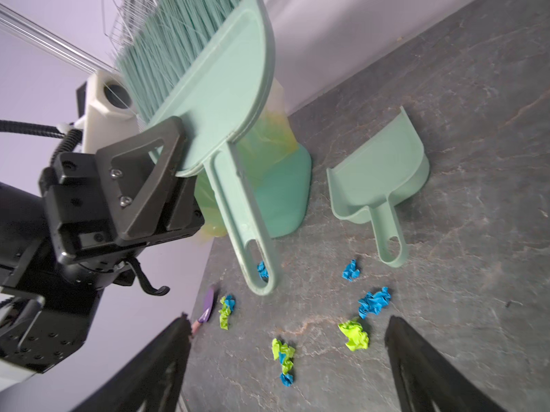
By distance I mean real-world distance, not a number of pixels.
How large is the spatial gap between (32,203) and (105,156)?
90mm

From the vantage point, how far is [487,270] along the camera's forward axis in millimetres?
196

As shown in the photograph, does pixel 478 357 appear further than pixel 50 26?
No

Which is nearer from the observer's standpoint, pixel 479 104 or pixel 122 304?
pixel 479 104

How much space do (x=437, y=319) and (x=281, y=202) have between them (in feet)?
0.826

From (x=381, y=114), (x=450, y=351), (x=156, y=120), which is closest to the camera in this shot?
(x=156, y=120)

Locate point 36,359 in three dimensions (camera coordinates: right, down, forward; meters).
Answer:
(-0.206, 0.125, 0.218)

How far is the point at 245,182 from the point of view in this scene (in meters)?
0.130

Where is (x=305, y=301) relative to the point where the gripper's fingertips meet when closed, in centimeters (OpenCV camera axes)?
(4.5, 9.2, 26.9)

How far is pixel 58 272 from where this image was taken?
0.730ft

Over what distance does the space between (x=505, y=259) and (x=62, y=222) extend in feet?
1.093

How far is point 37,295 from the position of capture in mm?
209

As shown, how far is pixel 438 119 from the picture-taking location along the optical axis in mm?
272

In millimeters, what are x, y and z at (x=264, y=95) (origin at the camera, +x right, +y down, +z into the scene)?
(-5, -54, 120)

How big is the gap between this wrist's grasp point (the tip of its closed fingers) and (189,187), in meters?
0.119

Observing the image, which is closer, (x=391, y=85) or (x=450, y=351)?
(x=450, y=351)

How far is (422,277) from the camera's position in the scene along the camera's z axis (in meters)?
0.237

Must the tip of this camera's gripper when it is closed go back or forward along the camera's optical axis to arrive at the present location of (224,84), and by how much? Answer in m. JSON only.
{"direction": "forward", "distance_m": 0.034}

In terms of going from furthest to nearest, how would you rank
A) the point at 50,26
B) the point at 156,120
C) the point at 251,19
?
the point at 50,26 > the point at 156,120 > the point at 251,19

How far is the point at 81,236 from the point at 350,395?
29.9 centimetres

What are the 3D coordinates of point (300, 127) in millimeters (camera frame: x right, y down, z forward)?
(63, -178, 547)

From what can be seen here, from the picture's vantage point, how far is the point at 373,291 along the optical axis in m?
0.278

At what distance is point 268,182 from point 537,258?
0.987 ft

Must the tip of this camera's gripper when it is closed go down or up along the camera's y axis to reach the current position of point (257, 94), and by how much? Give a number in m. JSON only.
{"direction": "up", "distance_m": 0.101}

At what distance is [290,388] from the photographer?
1.109 feet

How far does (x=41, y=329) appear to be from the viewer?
209mm

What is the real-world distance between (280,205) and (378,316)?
20.8 cm
